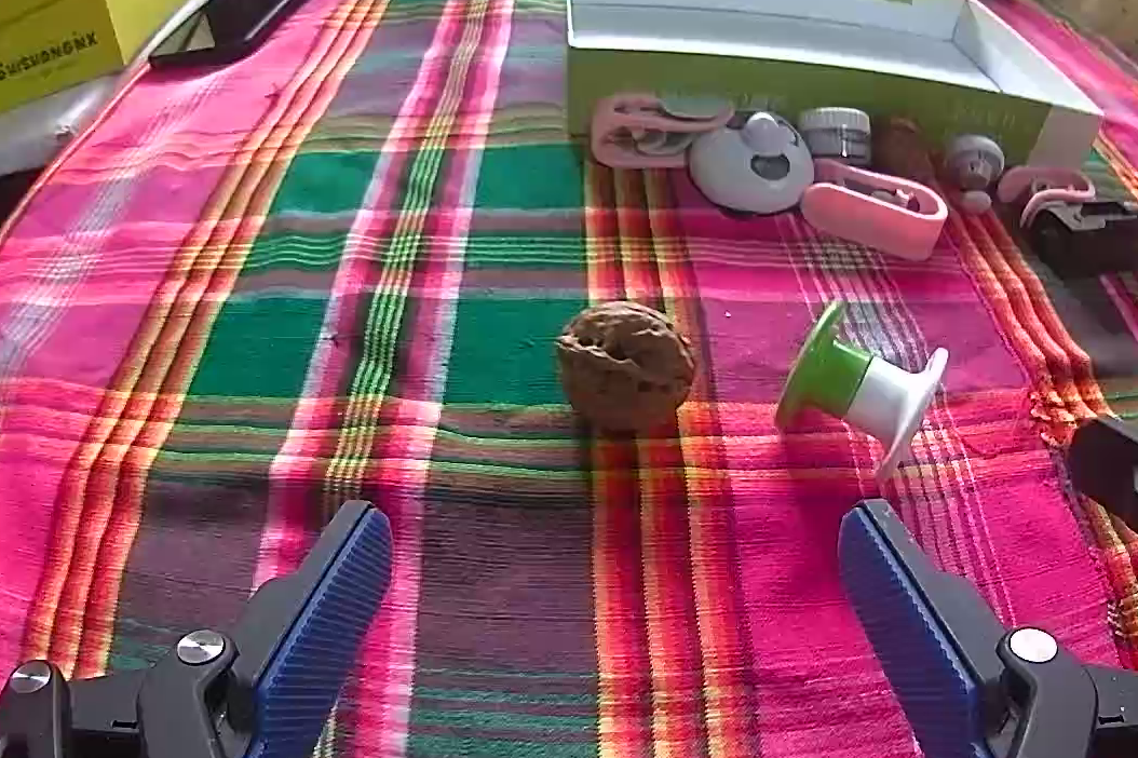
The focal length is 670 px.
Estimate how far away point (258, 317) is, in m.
0.175
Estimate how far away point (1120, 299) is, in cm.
19.9
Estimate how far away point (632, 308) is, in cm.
14.7
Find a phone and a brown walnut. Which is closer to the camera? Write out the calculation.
Phone: at (254, 3), depth ≈ 32.4 cm
Brown walnut: at (626, 378), depth ≈ 14.2 cm
Depths: 14.2 < 32.4
Answer: brown walnut
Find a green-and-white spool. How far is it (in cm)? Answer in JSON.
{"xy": [864, 387], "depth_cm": 13.8}
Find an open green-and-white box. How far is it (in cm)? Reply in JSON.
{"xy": [810, 90], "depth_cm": 22.5}
